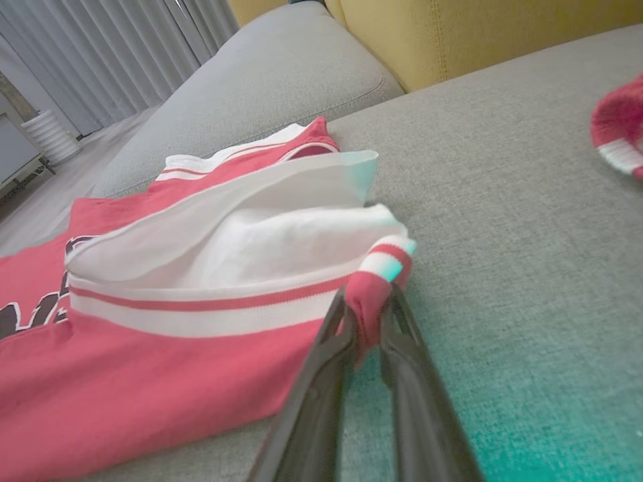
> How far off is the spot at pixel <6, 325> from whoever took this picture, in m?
Approx. 0.211 meters
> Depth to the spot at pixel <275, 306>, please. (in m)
Approx. 0.113 meters
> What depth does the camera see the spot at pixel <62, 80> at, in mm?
Approx. 3372 millimeters
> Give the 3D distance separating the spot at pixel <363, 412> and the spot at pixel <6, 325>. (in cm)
Approx. 23.1 centimeters
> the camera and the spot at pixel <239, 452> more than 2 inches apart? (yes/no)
Yes
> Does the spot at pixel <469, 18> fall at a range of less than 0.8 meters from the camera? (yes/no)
Yes
